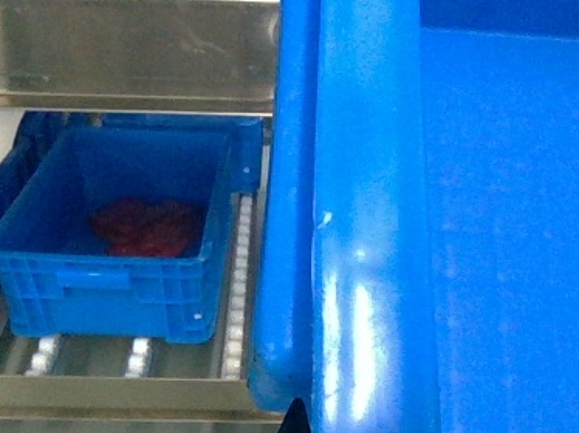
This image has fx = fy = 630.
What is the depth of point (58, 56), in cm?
51.0
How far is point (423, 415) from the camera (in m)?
0.074
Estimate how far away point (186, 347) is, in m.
0.985
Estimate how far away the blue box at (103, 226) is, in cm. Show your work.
True size ≈ 33.2 cm
Endpoints: (0, 222), (229, 231)
Size in the image = √((229 − 0)² + (231 − 222)²) = 229 px
Distance from the camera = focal length × true size / size in the image = 630 × 33.2 / 229 = 91.3 cm
